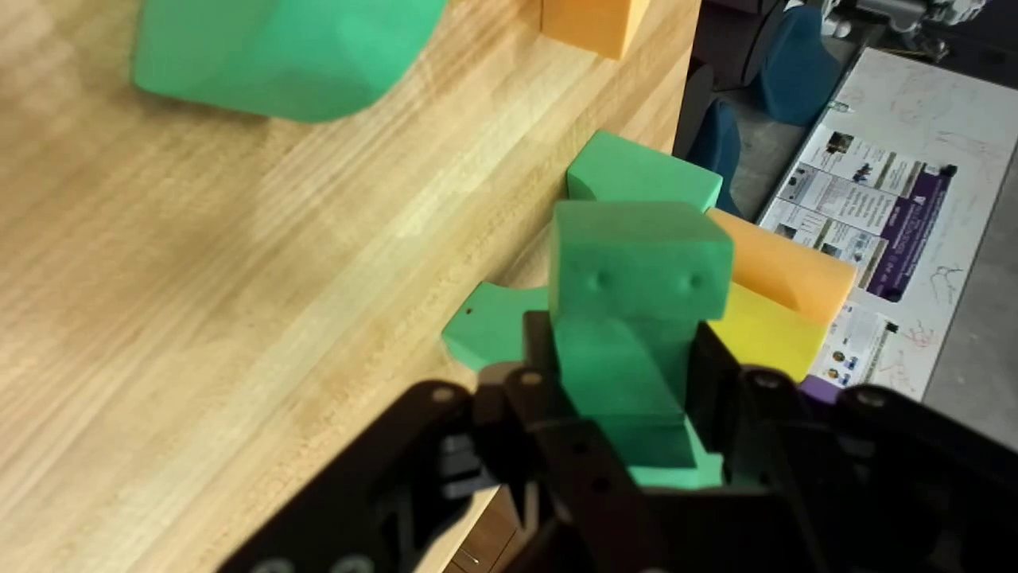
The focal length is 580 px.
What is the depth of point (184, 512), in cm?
18.6
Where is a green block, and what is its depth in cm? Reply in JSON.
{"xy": [620, 172], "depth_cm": 31.3}
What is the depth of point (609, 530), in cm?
7.5
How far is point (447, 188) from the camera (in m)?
0.228
